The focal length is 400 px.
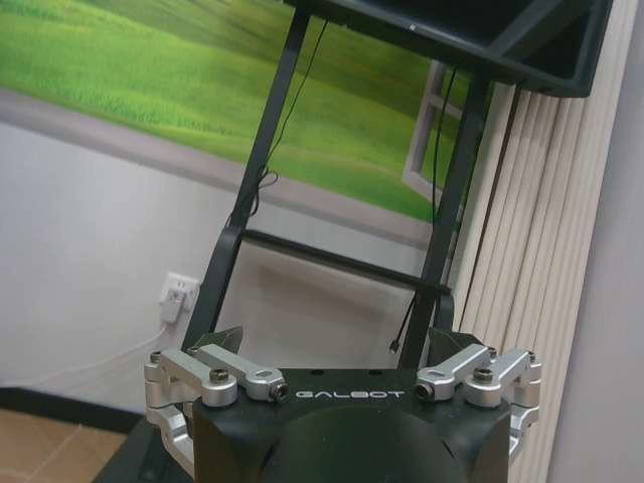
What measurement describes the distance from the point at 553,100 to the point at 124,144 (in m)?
1.178

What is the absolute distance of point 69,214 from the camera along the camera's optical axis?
100.0 cm

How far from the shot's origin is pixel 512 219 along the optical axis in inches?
41.22

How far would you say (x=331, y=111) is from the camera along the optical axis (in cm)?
111.5

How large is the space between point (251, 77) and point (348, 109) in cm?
28.6

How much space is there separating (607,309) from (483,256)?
1.154ft

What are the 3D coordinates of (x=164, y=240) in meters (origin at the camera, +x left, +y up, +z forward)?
(0.403, 0.011, 1.035)

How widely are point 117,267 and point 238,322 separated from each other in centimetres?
34.6

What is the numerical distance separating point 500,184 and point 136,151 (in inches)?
38.36

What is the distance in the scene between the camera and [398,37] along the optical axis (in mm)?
936

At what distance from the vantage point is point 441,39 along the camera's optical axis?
35.75 inches

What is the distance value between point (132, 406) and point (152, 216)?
49.5 centimetres

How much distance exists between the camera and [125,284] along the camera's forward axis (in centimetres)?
101.7

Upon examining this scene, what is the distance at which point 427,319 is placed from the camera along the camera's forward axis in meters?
0.990

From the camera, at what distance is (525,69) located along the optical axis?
3.067 ft

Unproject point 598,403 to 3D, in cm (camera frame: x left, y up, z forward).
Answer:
(-70.4, -39.6, 97.5)

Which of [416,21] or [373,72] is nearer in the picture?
[416,21]

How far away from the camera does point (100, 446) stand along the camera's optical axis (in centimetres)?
92.4

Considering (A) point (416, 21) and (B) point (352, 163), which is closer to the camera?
(A) point (416, 21)

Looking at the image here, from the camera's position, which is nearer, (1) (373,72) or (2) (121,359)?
(2) (121,359)

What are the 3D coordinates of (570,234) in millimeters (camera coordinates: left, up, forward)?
(-695, 28, 1069)
